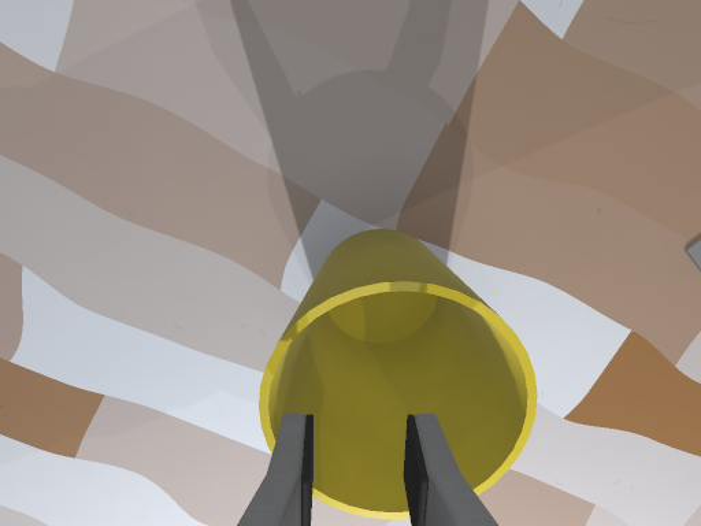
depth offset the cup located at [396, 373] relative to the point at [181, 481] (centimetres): -5.5
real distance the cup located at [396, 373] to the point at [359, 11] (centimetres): 15.6
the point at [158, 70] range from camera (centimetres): 23.1
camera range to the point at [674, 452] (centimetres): 29.8
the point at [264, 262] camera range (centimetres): 26.0
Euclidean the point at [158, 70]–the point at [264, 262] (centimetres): 9.5
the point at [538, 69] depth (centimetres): 23.1
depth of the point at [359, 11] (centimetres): 22.3
